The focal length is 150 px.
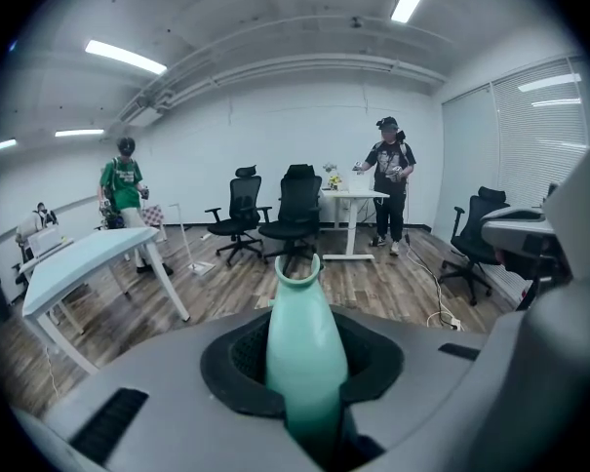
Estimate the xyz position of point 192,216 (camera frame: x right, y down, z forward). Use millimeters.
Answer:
(-2523, -487, 3203)

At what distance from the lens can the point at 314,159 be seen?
2378 millimetres

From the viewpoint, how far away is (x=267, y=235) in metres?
1.371

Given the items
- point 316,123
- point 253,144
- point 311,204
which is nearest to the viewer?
point 311,204

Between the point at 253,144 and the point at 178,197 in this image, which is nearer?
the point at 253,144

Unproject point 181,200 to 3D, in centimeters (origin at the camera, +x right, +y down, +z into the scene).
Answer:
(-278.9, -86.9, 307.1)

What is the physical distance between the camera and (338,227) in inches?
100.04

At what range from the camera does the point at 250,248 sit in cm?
182.9

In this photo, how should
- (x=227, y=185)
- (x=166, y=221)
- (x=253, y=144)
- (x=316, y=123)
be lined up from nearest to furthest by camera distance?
(x=316, y=123) → (x=253, y=144) → (x=227, y=185) → (x=166, y=221)

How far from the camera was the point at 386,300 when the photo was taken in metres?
1.043

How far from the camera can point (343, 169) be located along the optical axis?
7.729 feet

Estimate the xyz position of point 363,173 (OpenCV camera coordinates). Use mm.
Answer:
(730, -676, 1418)

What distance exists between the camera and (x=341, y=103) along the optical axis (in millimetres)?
1925

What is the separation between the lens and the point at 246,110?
219.0 cm

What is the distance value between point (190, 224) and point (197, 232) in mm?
743

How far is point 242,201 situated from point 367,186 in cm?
157.8

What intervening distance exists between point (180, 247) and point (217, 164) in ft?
5.827

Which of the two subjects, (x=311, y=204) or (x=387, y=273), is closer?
(x=387, y=273)

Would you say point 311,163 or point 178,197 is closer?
point 311,163

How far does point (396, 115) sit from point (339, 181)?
77.58 inches

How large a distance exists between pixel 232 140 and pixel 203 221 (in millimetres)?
1969

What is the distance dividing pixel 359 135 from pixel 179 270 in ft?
11.072

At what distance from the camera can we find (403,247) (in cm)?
185.3
